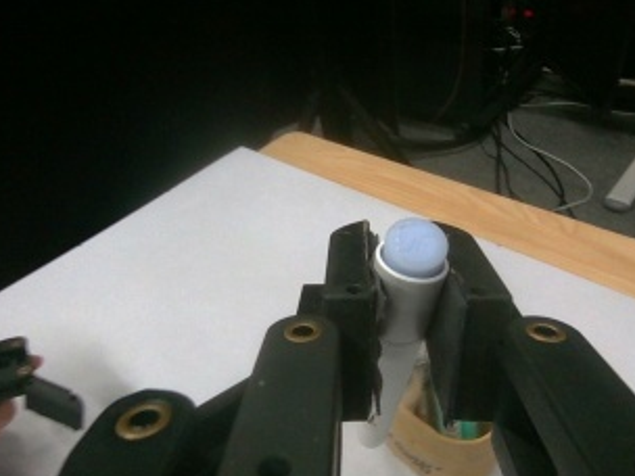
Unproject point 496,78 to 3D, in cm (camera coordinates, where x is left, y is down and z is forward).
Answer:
(-71.1, -63.6, 175.2)

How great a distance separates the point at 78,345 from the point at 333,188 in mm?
307

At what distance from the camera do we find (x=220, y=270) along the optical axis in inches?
18.59

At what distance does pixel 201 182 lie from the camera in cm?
60.7

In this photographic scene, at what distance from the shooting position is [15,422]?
379 millimetres

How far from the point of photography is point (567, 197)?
1.395 metres

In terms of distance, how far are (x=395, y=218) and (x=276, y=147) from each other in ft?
0.885

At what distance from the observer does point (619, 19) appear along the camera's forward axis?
4.427 feet

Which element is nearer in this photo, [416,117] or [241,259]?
[241,259]

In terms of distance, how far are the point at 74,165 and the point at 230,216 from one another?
42.9 centimetres

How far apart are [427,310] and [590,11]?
6.108 ft

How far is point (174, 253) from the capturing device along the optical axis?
505 millimetres

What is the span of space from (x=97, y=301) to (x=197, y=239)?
0.117 m

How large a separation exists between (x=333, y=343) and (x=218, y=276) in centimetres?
41.1

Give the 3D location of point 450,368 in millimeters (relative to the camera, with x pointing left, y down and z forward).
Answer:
(-24, 23, 80)

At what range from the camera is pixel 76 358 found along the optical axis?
418 mm

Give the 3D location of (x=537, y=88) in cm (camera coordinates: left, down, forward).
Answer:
(-98.5, -66.8, 195.1)

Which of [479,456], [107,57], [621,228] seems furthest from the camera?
[621,228]

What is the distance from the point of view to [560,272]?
1.271 feet

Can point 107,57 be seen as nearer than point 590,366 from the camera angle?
No

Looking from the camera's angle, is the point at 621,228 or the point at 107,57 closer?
the point at 107,57

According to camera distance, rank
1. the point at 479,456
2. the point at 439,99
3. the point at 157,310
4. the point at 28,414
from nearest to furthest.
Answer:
1. the point at 479,456
2. the point at 28,414
3. the point at 157,310
4. the point at 439,99

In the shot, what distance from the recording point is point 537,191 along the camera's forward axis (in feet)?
4.736
